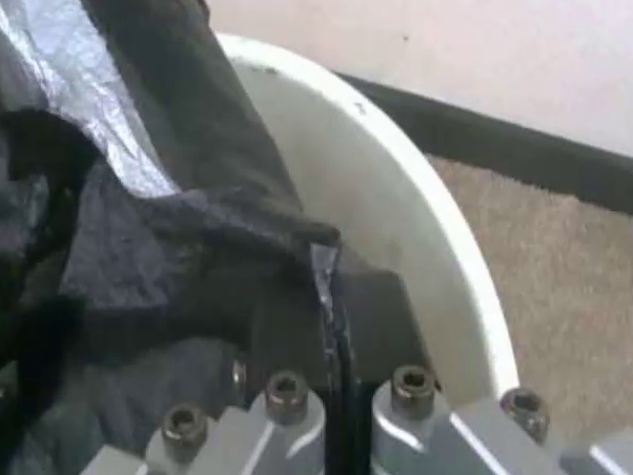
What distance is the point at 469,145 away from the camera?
546 millimetres

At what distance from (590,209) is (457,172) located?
0.14 meters

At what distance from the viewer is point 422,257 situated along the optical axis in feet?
0.79

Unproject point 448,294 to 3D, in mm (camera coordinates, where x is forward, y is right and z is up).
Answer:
(229, 57, -19)

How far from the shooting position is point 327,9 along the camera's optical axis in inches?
18.61

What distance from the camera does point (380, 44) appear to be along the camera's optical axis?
0.49 metres

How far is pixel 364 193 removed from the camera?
0.833 ft

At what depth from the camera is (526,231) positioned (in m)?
0.54

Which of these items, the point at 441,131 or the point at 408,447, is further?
the point at 441,131

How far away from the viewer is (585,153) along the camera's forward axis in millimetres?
534

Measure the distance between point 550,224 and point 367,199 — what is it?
366mm

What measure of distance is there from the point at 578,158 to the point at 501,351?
38.9cm

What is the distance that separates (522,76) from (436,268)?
1.046 feet

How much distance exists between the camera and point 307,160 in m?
0.26

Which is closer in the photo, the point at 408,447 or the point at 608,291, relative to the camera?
the point at 408,447

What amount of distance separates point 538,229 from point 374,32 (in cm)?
23.2

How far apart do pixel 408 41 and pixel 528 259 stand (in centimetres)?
20.7

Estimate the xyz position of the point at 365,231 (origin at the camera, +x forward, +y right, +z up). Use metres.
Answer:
(0.264, 0.024, 0.002)

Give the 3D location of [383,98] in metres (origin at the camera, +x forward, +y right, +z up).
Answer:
(0.529, 0.067, 0.106)

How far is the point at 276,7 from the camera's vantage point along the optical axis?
1.574 ft
